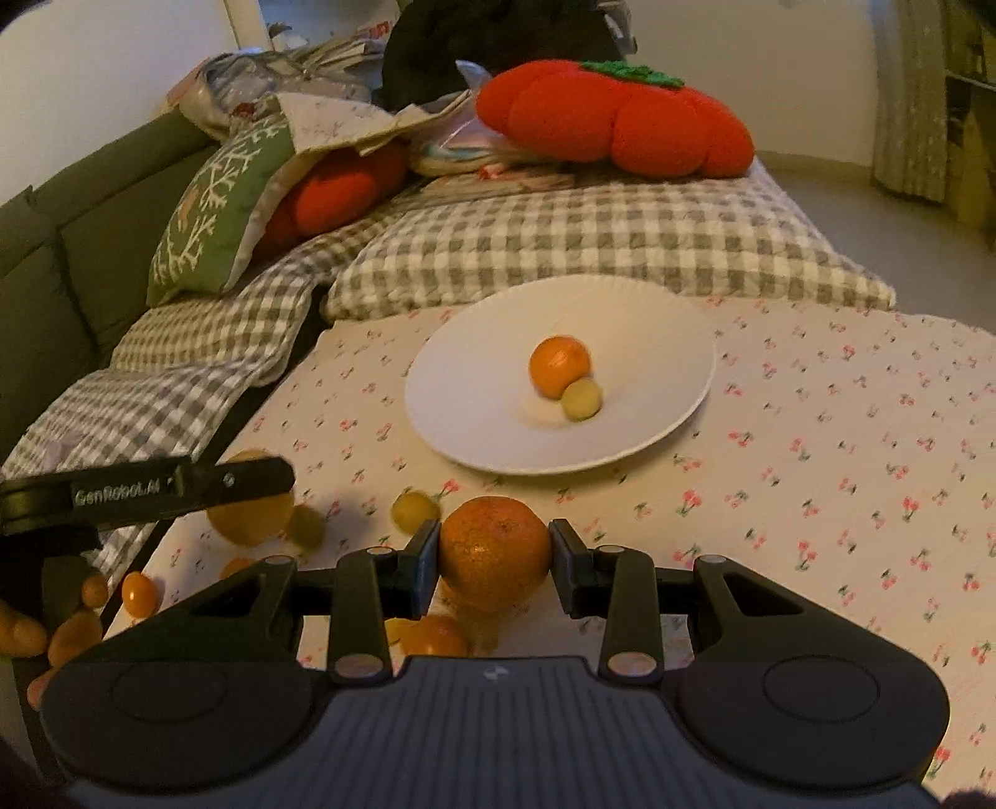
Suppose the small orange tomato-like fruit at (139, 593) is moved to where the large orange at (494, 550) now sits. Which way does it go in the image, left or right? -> right
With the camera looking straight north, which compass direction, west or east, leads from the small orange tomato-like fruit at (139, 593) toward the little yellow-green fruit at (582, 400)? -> east
